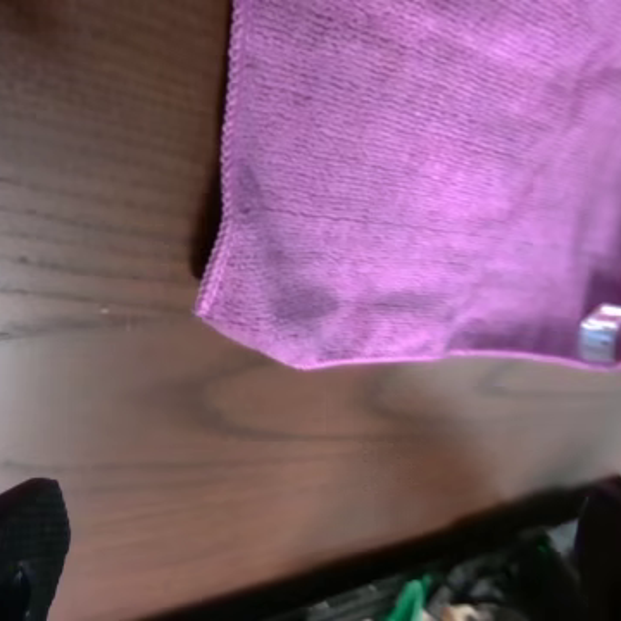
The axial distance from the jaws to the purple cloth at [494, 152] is 6.2 inches.
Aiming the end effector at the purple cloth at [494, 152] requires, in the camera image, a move up.
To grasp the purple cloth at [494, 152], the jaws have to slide right.
